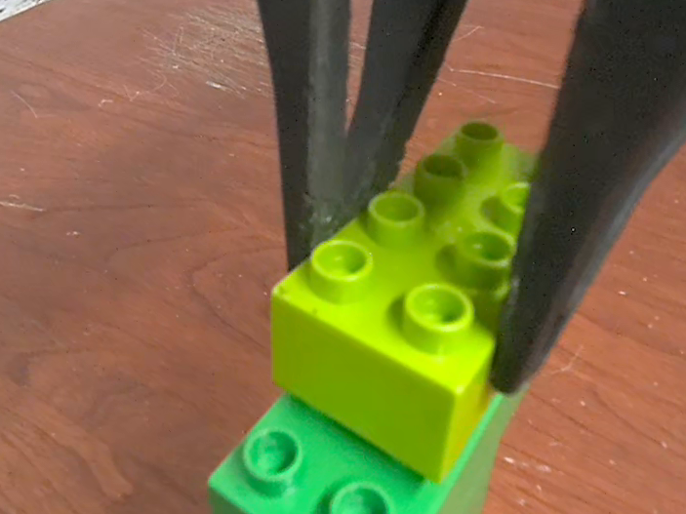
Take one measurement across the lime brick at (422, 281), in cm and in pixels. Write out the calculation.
Real size ≈ 5.7 cm
Opposite edges: (337, 420), (508, 144)
Size in pixels = √((508 - 337)² + (420 - 144)²) = 325 px
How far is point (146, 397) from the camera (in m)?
0.234
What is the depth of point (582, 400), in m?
0.226
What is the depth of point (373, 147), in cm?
11.6
